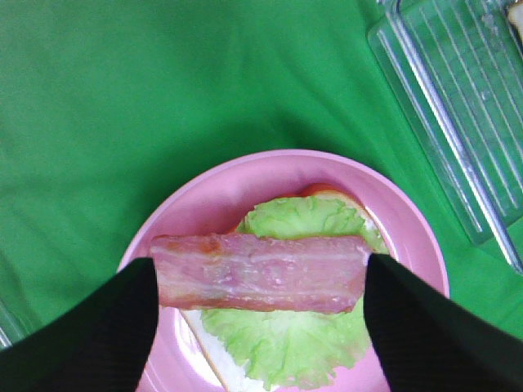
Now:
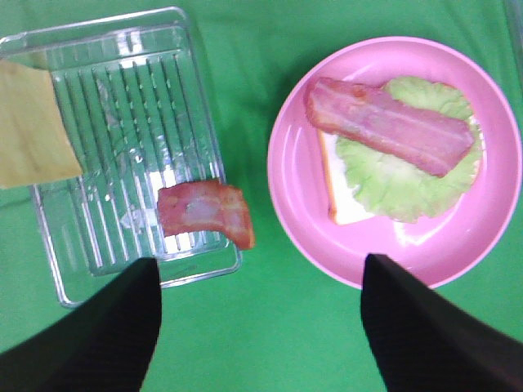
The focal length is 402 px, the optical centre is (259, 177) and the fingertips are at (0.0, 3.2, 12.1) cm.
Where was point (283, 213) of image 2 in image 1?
out of view
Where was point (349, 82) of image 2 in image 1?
[193, 235]
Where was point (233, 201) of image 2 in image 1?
out of view
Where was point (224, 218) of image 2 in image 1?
out of view
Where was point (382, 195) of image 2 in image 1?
[283, 359]
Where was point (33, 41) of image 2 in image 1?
out of view
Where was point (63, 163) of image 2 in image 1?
out of view
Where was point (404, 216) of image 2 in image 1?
[317, 378]
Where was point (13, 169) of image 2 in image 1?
out of view
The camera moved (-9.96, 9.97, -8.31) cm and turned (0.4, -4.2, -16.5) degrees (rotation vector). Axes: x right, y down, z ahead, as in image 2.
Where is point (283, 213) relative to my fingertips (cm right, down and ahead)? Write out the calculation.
In image 1: out of view, so can't triangulate
Depth by eye ≈ 32.3 cm
Right of the camera = (x − centre x) × depth ÷ focal length = (283 − 259) × 32.3 ÷ 402 = 1.9 cm
Down from the camera = (y − centre y) × depth ÷ focal length = (213 − 177) × 32.3 ÷ 402 = 2.9 cm
Offset = (right, down, depth) − fingertips = (1.9, 2.9, 32.3) − (0.0, 3.2, 12.1) = (1.9, -0.3, 20.2) cm
Would the fingertips close on that exact spot? no
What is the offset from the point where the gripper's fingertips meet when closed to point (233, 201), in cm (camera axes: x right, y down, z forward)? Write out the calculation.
In image 1: out of view, so can't triangulate
Depth by eye ≈ 26.7 cm
Right of the camera = (x − centre x) × depth ÷ focal length = (233 − 259) × 26.7 ÷ 402 = -1.7 cm
Down from the camera = (y − centre y) × depth ÷ focal length = (201 − 177) × 26.7 ÷ 402 = 1.6 cm
Offset = (right, down, depth) − fingertips = (-1.7, 1.6, 26.7) − (0.0, 3.2, 12.1) = (-1.7, -1.6, 14.6) cm
Would the fingertips close on that exact spot? no
